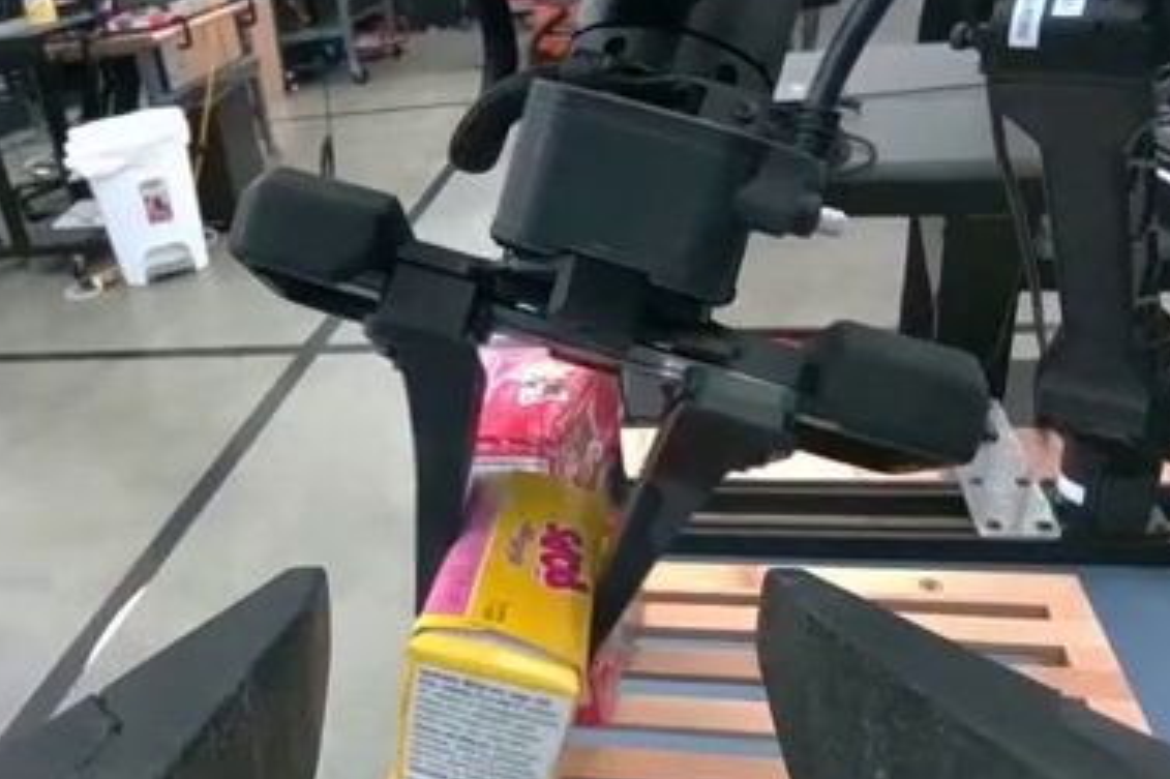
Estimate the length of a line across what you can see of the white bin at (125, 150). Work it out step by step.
Real span ≈ 63.5 cm
Opposite edges: (120, 115), (159, 275)
Apparent span = √((159 - 120)² + (275 - 115)²) = 165 px
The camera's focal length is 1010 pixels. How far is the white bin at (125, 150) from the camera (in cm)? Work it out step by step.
Depth = focal length · real span / apparent span = 1010 · 63.5 / 165 = 388.7 cm
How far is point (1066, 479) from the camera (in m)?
0.666
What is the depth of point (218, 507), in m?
2.518
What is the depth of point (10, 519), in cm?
261.2
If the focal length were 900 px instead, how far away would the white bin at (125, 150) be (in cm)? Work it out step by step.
Depth = focal length · real span / apparent span = 900 · 63.5 / 165 = 346.4 cm
